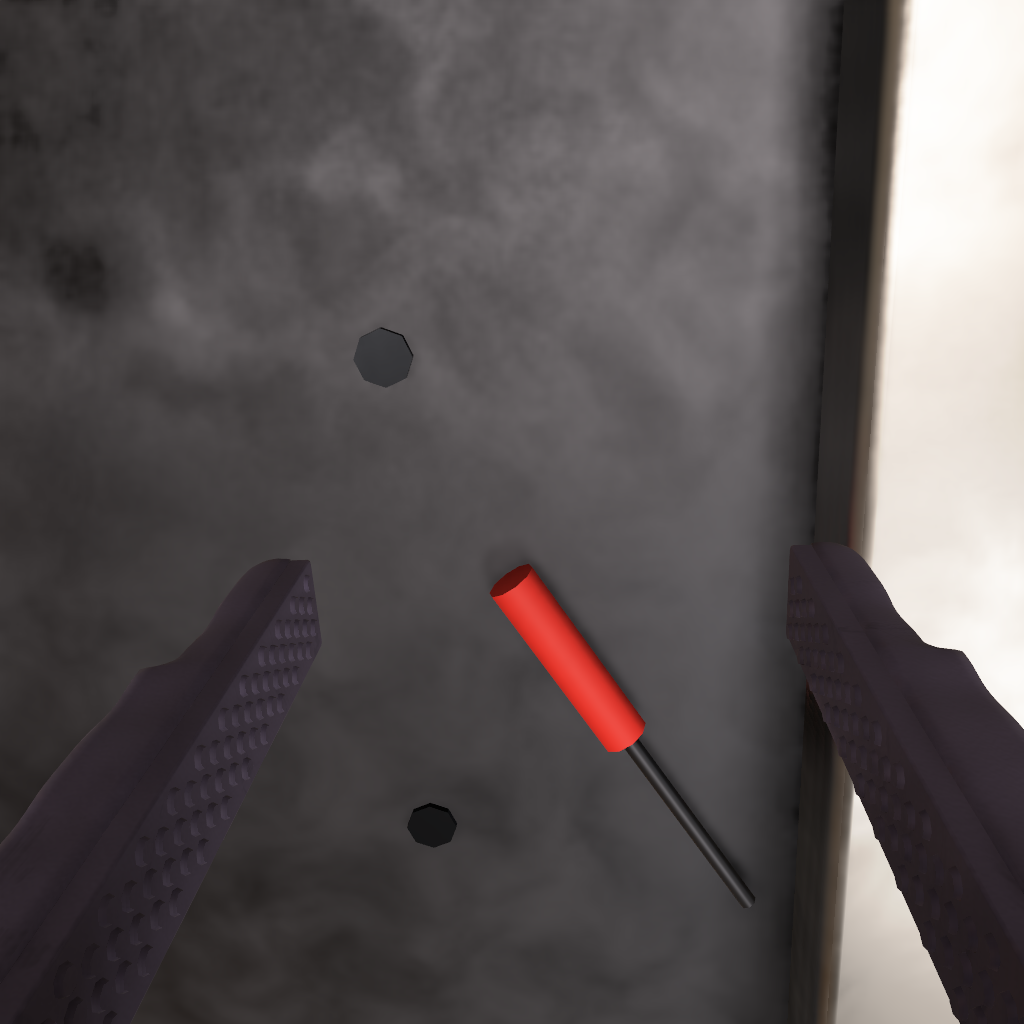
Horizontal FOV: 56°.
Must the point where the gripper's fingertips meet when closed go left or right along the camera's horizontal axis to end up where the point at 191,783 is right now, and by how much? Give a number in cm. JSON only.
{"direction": "left", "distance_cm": 4.4}

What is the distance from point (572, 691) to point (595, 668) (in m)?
0.014

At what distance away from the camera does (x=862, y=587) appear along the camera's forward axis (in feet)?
0.469

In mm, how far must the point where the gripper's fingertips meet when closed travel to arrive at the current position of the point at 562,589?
255

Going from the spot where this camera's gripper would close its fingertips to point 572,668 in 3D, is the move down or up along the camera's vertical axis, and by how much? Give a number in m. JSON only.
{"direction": "down", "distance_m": 0.052}

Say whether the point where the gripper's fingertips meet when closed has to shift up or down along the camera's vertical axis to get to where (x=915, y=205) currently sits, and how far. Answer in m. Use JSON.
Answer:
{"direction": "up", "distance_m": 0.110}

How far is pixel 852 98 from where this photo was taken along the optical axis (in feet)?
1.061

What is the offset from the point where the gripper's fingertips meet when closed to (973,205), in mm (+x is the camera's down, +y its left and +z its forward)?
(-110, -137, 134)

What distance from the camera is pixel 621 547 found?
412mm

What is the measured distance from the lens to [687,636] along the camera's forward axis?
426 millimetres

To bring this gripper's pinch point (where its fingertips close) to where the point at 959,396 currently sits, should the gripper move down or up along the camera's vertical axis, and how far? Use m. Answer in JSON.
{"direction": "up", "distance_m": 0.053}

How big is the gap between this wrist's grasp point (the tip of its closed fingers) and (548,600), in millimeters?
240

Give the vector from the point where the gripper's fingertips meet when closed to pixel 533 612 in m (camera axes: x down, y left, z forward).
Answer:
(0.027, -0.003, 0.235)

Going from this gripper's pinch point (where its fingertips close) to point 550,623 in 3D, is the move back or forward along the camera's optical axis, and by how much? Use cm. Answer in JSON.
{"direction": "forward", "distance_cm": 23.8}

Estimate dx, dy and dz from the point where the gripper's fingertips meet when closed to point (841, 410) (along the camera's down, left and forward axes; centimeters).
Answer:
(-5.1, -11.3, 18.2)

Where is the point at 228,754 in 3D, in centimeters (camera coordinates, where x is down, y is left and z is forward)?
(3.1, 3.7, 12.5)

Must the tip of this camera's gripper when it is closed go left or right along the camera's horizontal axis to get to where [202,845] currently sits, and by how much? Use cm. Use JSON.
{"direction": "left", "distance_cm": 4.3}

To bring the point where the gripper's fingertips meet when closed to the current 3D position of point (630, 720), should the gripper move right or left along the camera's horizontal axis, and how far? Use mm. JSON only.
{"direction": "right", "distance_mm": 45}

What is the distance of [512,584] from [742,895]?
192mm
